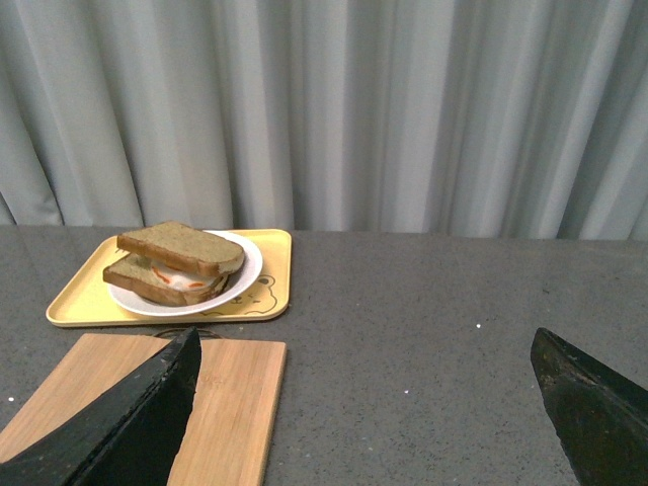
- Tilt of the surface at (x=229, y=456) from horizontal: 25 degrees
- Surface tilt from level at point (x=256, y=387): 3 degrees
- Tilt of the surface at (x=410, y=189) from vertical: 0 degrees
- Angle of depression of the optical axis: 29 degrees
